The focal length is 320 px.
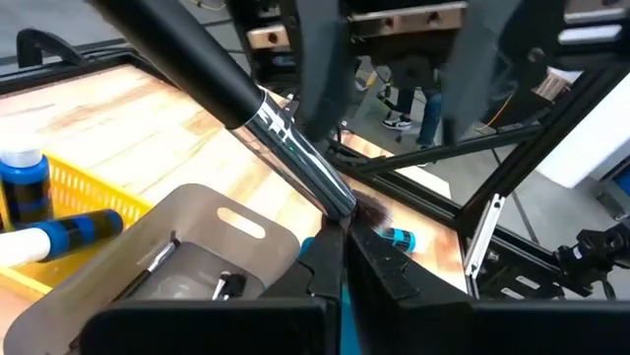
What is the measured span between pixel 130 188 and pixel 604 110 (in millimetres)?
4369

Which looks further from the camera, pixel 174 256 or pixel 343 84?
pixel 174 256

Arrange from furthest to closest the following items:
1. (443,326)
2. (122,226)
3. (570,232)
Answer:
(570,232) → (122,226) → (443,326)

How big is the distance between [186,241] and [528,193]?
3766 mm

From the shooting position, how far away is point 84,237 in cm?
27.9

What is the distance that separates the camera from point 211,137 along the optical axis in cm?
54.5

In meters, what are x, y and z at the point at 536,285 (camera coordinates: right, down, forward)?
(0.434, 0.206, 0.622)

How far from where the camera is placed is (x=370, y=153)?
0.727m

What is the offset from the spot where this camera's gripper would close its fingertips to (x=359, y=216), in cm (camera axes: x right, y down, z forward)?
(0.4, -0.8, -0.6)

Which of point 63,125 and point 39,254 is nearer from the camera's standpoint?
point 39,254

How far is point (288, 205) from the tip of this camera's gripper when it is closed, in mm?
384

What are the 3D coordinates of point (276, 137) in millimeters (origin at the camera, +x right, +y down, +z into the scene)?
(-10, -10, 77)

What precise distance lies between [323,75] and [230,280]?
287 millimetres

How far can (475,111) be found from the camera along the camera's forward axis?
104 mm

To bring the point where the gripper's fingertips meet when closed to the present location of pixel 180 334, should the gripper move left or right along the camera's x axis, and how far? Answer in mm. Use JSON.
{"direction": "left", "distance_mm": 25}

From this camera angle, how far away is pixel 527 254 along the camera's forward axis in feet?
2.029

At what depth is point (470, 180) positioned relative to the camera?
2.955 meters

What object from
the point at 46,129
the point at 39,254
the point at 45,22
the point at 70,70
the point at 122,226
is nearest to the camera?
the point at 39,254

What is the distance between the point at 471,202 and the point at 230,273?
460 millimetres

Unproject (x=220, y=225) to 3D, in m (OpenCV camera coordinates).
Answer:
(-0.106, 0.049, 0.352)

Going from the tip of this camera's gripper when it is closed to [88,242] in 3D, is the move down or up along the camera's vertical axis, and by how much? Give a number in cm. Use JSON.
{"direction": "down", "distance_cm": 3.6}

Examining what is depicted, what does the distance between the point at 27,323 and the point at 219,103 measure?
228 millimetres

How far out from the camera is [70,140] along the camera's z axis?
1.370 feet

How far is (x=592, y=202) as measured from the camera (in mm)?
3819

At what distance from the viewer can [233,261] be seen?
0.368 m

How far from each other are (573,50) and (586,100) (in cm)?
41.6

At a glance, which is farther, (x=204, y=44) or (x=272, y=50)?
(x=272, y=50)
